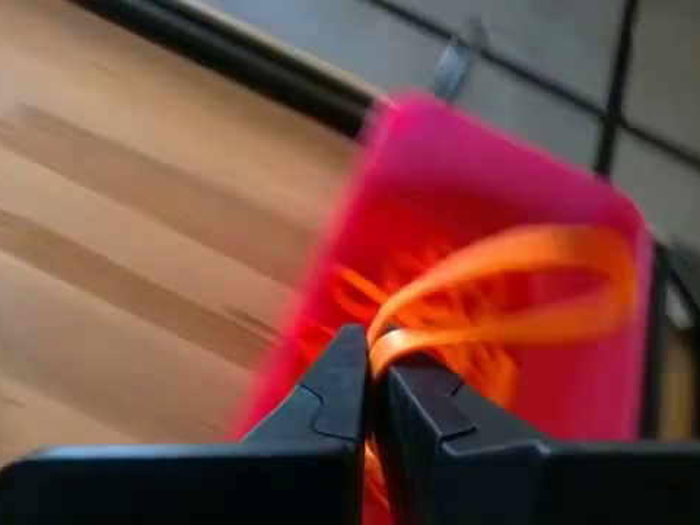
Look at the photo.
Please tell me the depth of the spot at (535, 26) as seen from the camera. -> I'd say 71.3 in.
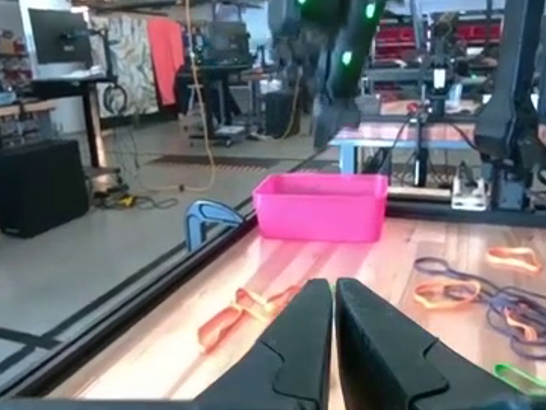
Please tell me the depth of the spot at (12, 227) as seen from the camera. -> I'd say 134.9 in.
